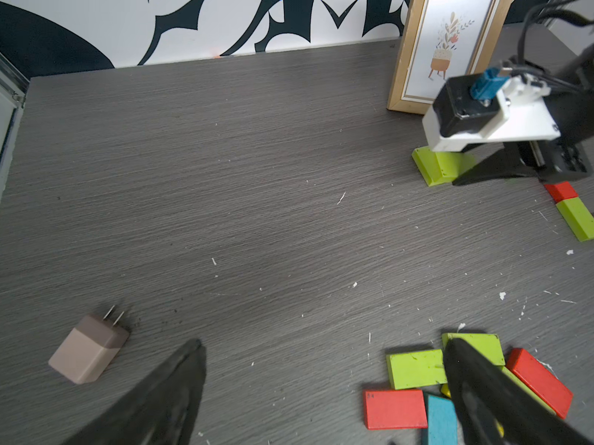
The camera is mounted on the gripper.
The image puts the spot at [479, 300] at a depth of 29 centimeters.
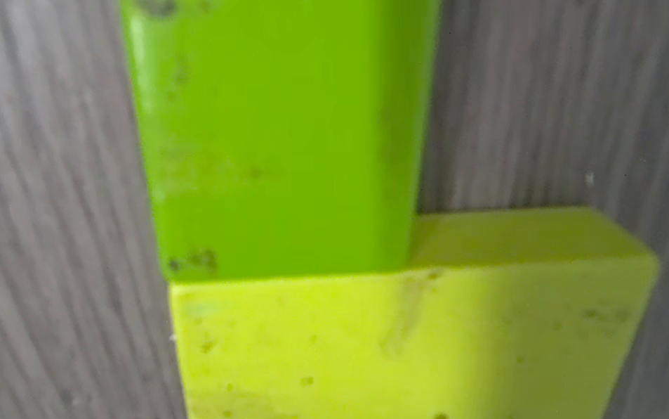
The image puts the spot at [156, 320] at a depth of 7 centimeters.
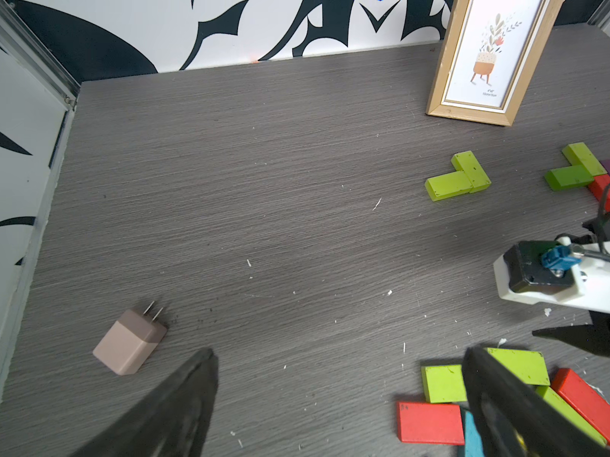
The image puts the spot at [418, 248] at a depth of 32 centimeters.
